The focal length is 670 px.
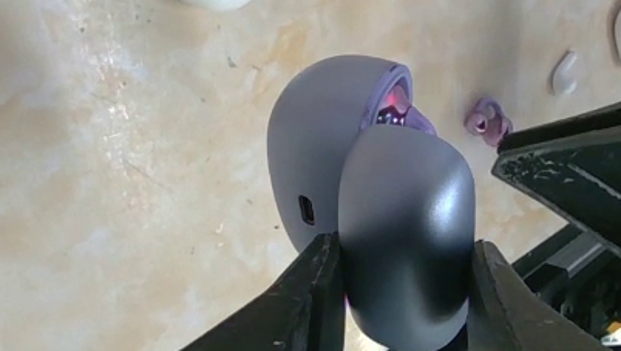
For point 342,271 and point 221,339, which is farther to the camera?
point 342,271

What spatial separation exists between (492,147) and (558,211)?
8.0 cm

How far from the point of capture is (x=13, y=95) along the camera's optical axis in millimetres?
218

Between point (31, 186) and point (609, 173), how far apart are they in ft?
0.79

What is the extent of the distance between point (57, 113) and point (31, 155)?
0.01 metres

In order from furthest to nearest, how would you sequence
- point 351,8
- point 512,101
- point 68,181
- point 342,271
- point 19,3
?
point 512,101 > point 351,8 > point 68,181 > point 19,3 > point 342,271

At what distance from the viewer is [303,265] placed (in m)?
0.13

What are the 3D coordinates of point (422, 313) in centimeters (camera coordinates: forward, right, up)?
(13.0, 2.2, -2.7)

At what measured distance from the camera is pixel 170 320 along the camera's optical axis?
0.27 metres

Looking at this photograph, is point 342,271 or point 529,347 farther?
point 342,271

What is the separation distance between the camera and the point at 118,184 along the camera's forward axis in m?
0.25

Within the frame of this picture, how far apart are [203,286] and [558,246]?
0.981 feet

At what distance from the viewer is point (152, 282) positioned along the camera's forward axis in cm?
26.5

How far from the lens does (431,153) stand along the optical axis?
4.83 inches

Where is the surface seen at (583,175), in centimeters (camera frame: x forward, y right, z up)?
(30.6, 13.1, 0.0)

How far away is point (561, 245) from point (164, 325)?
0.32m

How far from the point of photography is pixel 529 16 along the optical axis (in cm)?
38.0

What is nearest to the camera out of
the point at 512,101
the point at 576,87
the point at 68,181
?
the point at 68,181

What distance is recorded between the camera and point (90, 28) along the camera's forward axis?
0.744 ft

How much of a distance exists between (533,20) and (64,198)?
28.0 centimetres

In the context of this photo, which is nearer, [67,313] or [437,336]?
[437,336]

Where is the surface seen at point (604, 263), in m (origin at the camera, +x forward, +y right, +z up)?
(0.510, 0.237, -0.071)

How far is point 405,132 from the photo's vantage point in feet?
0.41
